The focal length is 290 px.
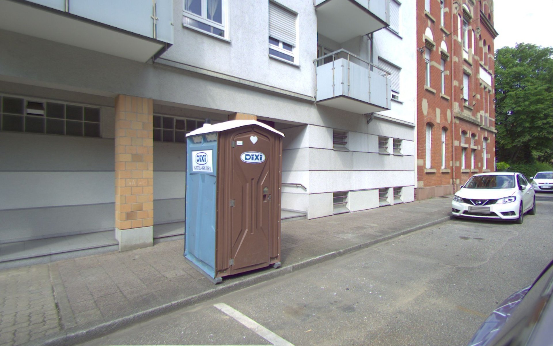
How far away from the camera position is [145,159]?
5555 millimetres

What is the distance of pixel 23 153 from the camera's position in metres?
5.37

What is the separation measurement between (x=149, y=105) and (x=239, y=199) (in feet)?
13.9

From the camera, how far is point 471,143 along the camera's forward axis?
61.7 feet

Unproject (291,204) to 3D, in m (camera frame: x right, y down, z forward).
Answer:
(0.62, 1.07, 9.25)

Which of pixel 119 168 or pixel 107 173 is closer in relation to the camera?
pixel 119 168

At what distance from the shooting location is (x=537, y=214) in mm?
10050

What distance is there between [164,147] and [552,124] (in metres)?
42.1

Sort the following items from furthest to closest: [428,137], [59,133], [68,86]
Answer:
[428,137] > [59,133] > [68,86]

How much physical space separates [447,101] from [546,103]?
82.3 ft

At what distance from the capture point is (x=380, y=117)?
37.8 ft

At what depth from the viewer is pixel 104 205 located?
20.5 feet

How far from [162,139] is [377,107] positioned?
23.1 feet

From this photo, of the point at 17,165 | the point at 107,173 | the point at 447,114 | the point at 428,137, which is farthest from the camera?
the point at 447,114

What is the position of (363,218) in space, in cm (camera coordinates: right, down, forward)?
(274, 144, 867)

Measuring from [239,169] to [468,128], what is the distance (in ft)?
64.5

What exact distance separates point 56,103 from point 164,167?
2467 millimetres

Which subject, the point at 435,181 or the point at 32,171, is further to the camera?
the point at 435,181

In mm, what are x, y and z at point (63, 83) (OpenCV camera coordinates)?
(-3450, -1369, 4720)

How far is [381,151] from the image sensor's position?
38.0 ft

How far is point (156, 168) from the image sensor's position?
22.9ft

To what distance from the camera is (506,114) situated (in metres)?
35.9

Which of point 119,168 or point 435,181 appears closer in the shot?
point 119,168
